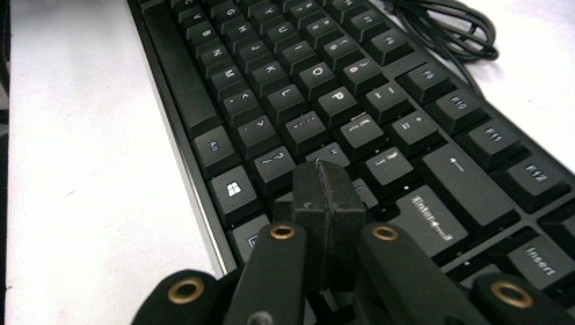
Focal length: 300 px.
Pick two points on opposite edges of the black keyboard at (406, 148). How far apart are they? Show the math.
True size ≈ 16.4 cm
Endpoints: (170, 119), (566, 169)
Size in the image = √((566 - 170)² + (169 - 119)²) = 399 px
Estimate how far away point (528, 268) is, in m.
0.090
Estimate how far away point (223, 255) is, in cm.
11.0
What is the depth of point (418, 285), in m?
0.052
